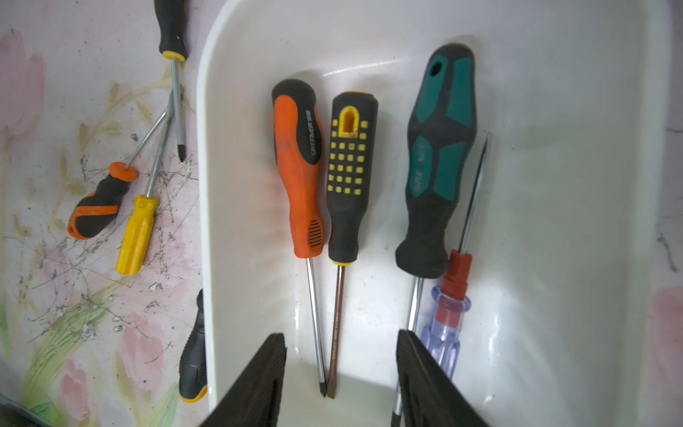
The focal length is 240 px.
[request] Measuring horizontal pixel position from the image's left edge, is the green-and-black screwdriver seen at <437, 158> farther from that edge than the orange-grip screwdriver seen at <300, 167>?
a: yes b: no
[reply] a
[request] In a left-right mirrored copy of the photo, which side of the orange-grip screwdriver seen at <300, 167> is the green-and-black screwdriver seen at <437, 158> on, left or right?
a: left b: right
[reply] a
